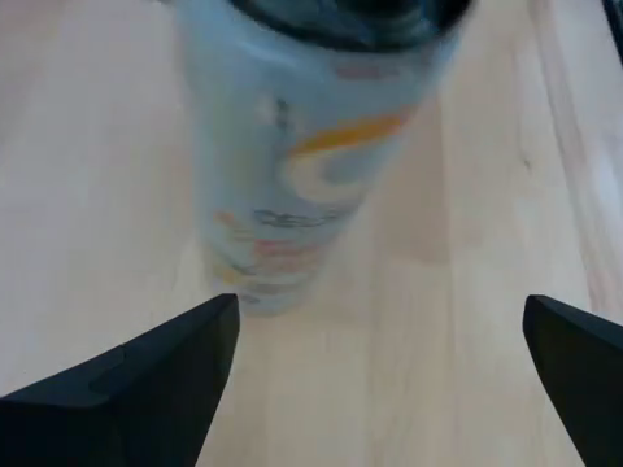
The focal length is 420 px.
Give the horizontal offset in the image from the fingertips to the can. left by 1.7 centimetres
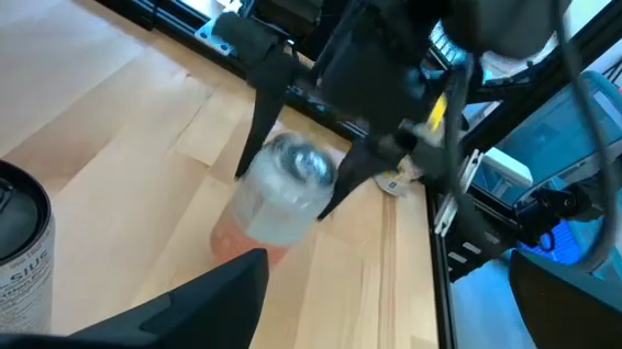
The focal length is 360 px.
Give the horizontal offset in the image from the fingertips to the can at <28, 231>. left by 13.6 centimetres
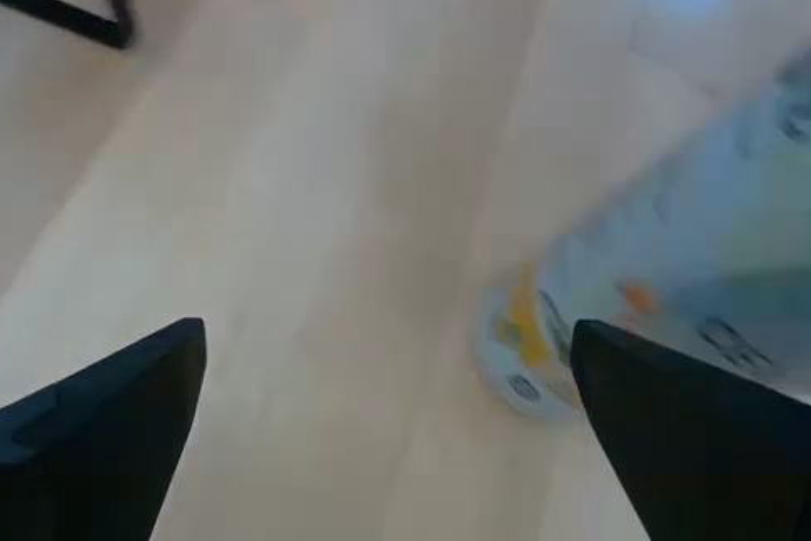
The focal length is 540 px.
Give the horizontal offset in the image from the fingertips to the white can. right by 6.6 centimetres
